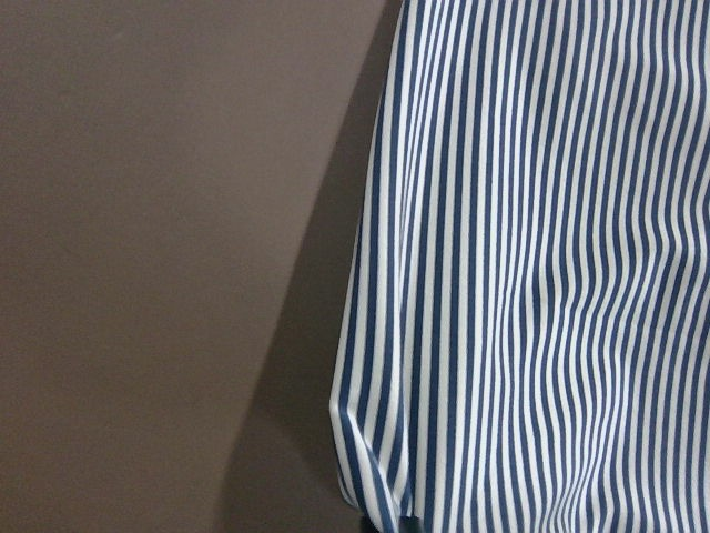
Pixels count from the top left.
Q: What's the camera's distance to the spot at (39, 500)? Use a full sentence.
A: The spot at (39, 500) is at a depth of 20.3 centimetres.
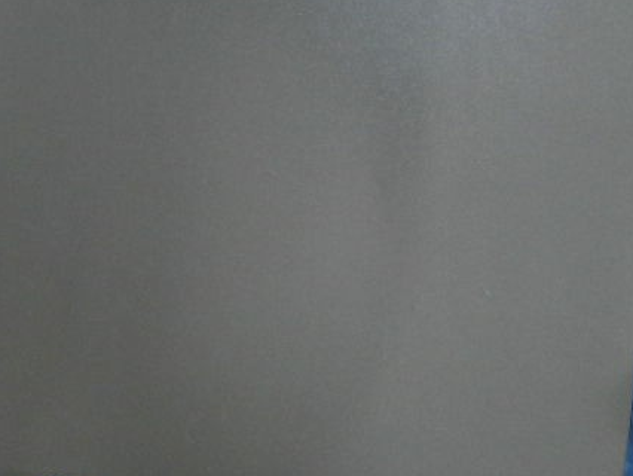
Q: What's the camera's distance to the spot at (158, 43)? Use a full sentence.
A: The spot at (158, 43) is at a depth of 29.5 centimetres.
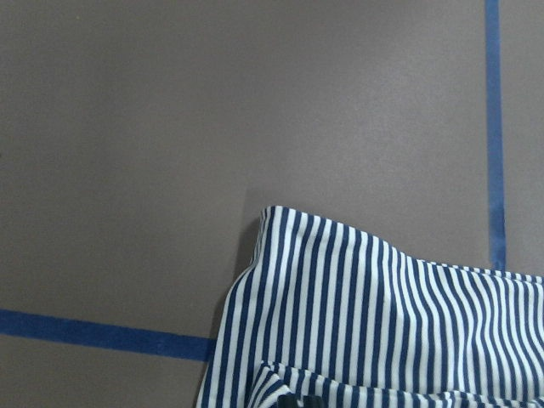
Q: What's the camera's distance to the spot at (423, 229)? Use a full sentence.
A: The spot at (423, 229) is at a depth of 20.8 centimetres.
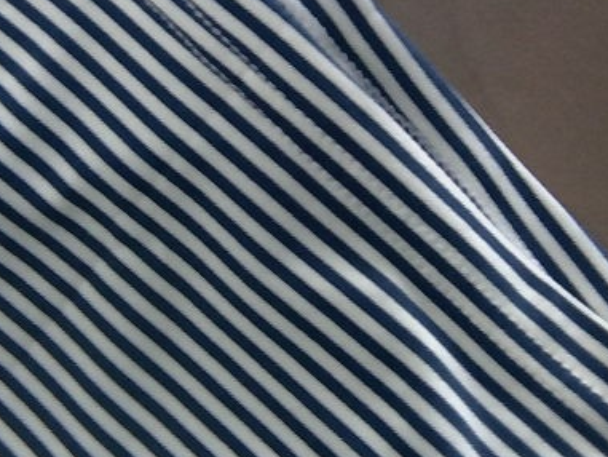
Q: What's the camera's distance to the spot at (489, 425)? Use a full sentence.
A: The spot at (489, 425) is at a depth of 17.3 centimetres.
